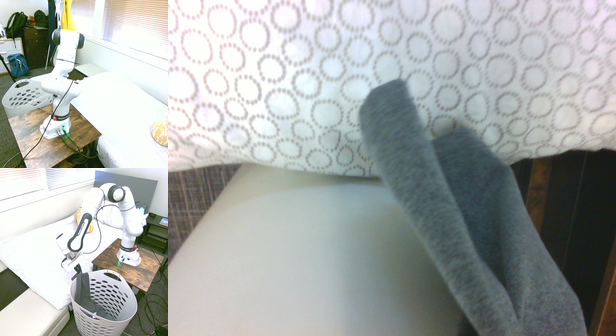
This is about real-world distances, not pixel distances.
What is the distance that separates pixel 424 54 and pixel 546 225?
0.485 m

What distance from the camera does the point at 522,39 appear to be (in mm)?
223

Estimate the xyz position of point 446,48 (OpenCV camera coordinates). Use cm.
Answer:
(2.8, -6.0, 22.1)

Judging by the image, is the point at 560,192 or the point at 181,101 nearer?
the point at 181,101

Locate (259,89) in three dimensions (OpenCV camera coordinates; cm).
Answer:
(-6.9, -3.9, 22.2)

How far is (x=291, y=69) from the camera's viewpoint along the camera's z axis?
0.217 metres

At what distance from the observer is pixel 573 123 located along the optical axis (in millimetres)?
241

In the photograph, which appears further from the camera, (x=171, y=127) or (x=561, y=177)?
(x=561, y=177)

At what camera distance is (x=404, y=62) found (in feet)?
0.724

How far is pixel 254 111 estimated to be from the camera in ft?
0.747

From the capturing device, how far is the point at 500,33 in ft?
0.726

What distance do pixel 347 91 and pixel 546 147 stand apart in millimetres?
121

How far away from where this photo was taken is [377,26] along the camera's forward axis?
0.702 feet

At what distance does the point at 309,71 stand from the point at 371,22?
0.130 feet

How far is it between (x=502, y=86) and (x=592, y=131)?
0.061 metres

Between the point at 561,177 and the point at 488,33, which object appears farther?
the point at 561,177

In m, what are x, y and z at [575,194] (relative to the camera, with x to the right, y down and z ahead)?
(0.235, 0.040, 0.552)

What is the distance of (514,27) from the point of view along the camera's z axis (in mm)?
221

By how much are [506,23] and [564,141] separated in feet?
0.255

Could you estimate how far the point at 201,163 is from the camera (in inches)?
10.24

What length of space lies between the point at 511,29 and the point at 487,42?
0.013 metres
